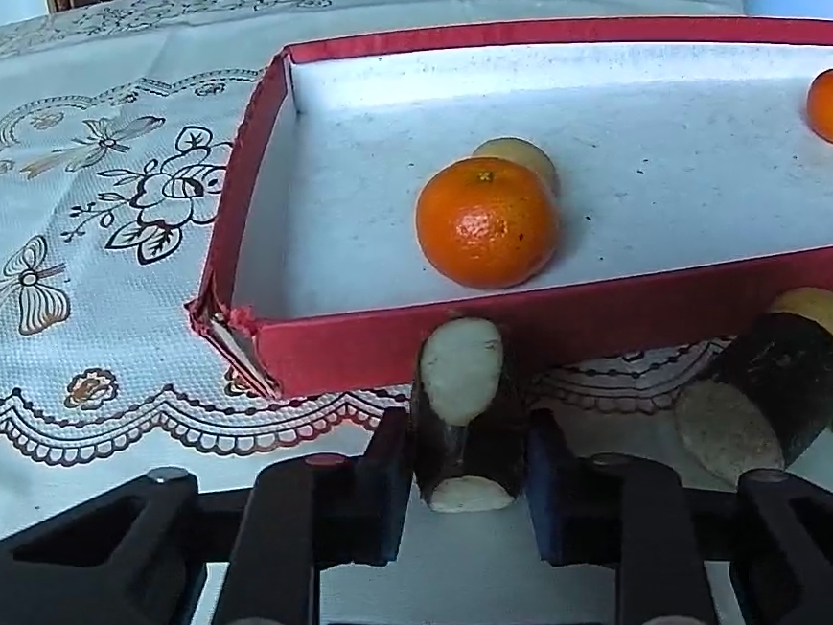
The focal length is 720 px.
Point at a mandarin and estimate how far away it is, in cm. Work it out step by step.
Position in the image: (486, 219)
Opposite edges: (415, 222), (558, 222)
Apparent span = 558 - 415 = 143 px
Physical span ~ 4.3 cm
Depth = focal length * physical span / apparent span = 720 * 4.3 / 143 = 21.7 cm
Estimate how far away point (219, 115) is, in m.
0.343
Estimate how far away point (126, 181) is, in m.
0.292
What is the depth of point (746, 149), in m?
0.293
